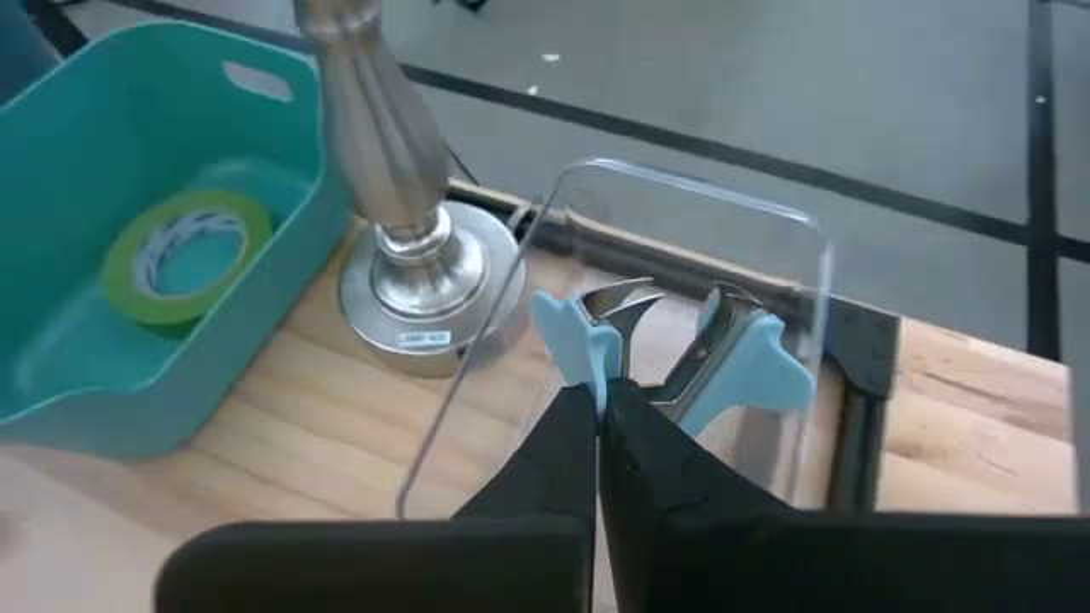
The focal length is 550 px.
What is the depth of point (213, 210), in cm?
42.1
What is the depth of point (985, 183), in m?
1.524
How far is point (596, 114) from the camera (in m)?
1.705
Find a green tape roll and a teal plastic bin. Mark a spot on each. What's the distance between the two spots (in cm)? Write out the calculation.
Green tape roll: at (167, 246), depth ≈ 42.1 cm
Teal plastic bin: at (176, 111), depth ≈ 42.3 cm
Offset in the image plane ≈ 10.5 cm
Depth offset = 42.3 - 42.1 = 0.2 cm
Total distance = √(offset in the image plane² + depth offset²) = √(10.5² + 0.2²) = 10.5 cm
